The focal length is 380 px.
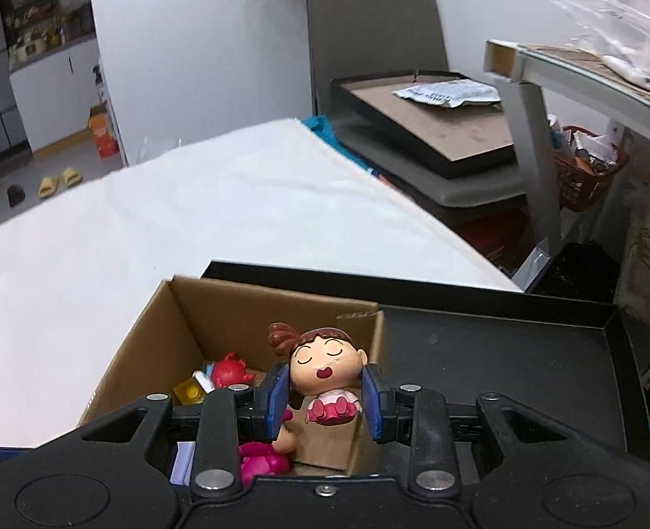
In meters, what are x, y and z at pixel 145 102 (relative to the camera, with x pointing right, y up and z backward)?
(-0.701, 0.641, -1.261)

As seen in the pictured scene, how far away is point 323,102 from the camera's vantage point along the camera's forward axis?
0.747 metres

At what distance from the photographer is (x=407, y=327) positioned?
0.306m

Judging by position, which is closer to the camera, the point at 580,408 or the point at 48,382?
the point at 580,408

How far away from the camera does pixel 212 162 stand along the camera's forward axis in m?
0.578

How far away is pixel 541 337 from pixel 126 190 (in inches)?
23.57

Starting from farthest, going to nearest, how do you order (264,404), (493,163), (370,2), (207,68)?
(207,68) → (370,2) → (493,163) → (264,404)

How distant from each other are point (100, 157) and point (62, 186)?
28.6 cm

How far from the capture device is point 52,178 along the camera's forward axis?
5.152 ft

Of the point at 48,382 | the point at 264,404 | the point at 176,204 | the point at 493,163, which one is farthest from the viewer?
the point at 493,163

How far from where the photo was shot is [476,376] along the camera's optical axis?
266 millimetres

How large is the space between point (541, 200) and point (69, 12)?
2.983 metres

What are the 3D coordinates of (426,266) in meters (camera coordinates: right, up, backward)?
(0.100, -0.002, -0.363)

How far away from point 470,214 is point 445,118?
0.257 m

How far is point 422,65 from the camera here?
32.07 inches

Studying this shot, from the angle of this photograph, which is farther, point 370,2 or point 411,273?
point 370,2

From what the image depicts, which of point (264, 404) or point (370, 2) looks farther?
point (370, 2)

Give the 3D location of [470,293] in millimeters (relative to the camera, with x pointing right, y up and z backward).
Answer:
(121, -23, -297)

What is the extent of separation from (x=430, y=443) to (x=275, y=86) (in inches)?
64.58

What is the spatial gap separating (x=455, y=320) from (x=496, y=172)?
0.365 meters

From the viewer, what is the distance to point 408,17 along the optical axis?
29.62 inches

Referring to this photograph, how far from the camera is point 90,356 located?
300mm

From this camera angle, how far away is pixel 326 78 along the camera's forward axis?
28.69 inches
